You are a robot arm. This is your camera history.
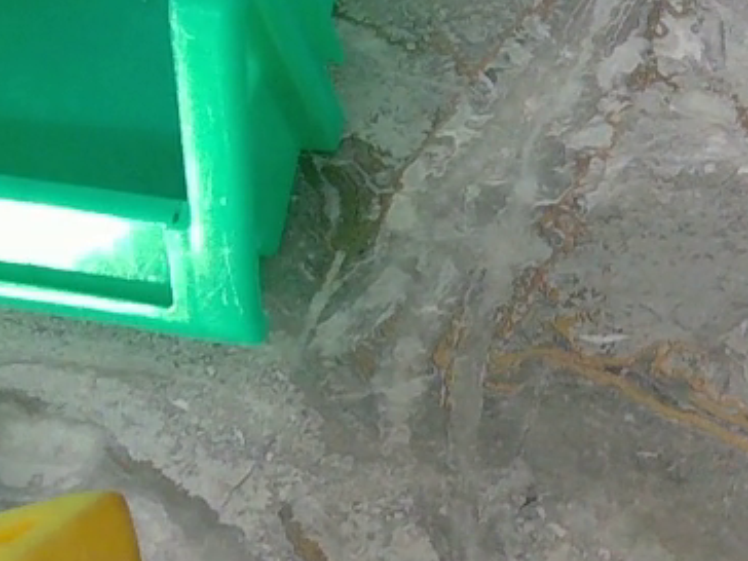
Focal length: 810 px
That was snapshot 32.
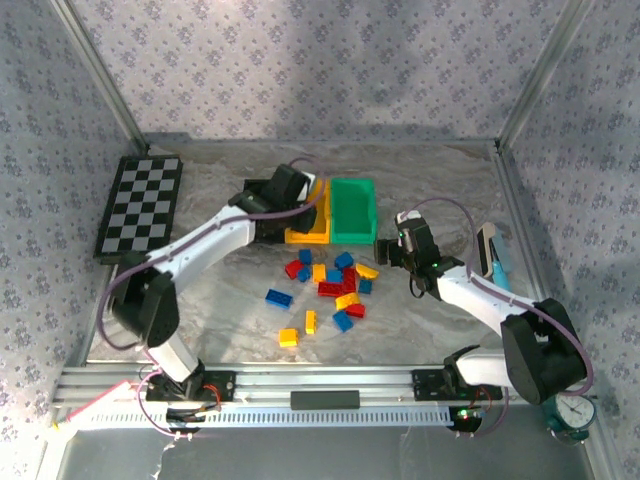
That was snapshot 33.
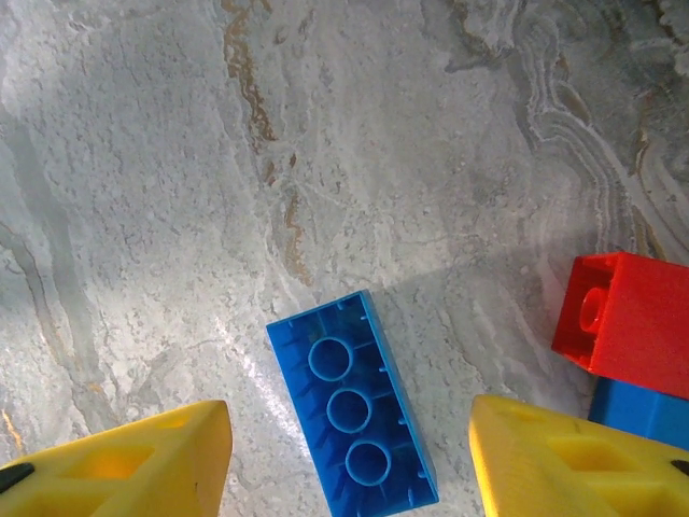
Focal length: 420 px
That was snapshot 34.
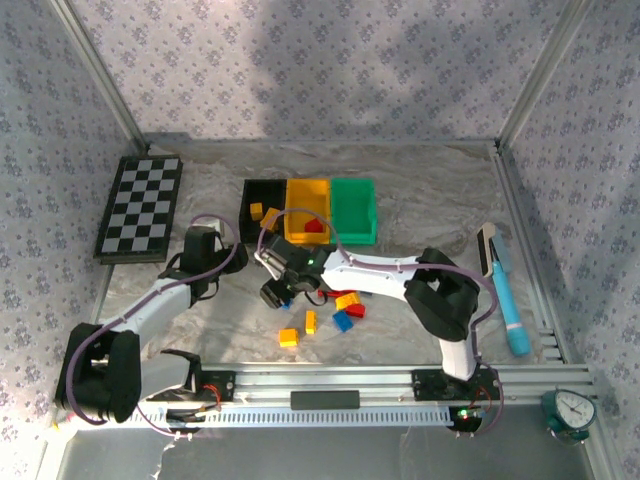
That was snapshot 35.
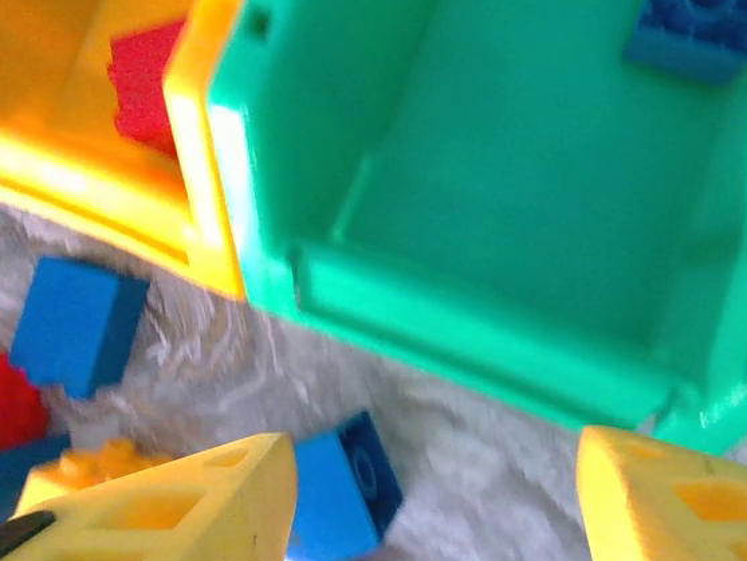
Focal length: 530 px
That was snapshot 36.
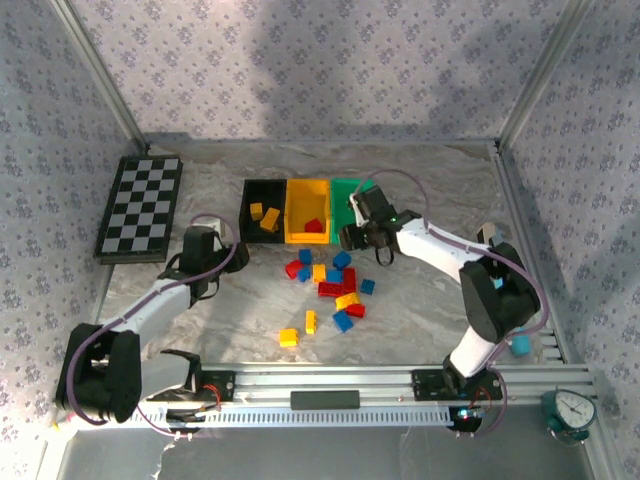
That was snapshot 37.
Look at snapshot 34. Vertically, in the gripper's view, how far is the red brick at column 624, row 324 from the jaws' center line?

Up by 13 mm.

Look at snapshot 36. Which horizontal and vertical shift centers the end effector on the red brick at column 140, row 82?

Left by 85 mm; up by 53 mm.

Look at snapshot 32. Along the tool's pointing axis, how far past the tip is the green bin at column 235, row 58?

~56 mm.

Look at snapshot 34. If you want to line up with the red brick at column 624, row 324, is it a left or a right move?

Right.

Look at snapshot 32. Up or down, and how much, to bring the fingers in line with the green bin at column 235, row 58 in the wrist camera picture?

Up by 42 mm.

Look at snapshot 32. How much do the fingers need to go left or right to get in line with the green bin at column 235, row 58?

Left by 42 mm.

